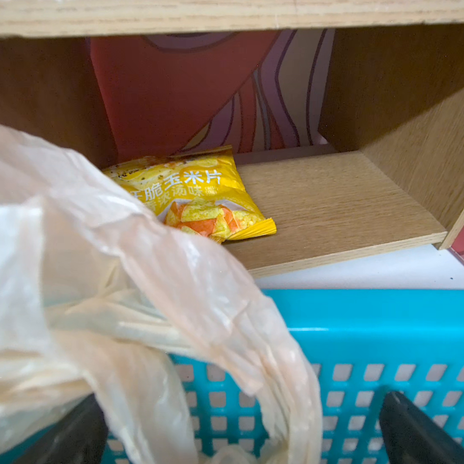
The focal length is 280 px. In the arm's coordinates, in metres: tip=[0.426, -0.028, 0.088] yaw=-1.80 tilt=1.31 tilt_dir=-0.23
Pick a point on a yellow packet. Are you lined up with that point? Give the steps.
Yellow packet: at (201, 199)
Spot straight below the gripper: (240, 409)
Offset right in the image ≈ -0.032 m
Offset up in the image ≈ 0.161 m
Image right, in the arm's axes = (cos(yaw), sin(yaw)) = (cos(-1.80), sin(-1.80)) = (-0.227, -0.974)
Image up, in the arm's axes = (-sin(yaw), cos(yaw)) = (0.974, -0.227)
Move = offset right * image right + offset up * image up = -0.032 * (-0.227, -0.974) + 0.161 * (0.974, -0.227) = (0.164, -0.005) m
Target = tip + move = (0.426, -0.028) + (0.164, -0.005) = (0.590, -0.033) m
Distance to move = sqrt(0.164^2 + (-0.005)^2) = 0.164 m
Lined up (within 0.02 m)? 0.164 >= 0.02, so no
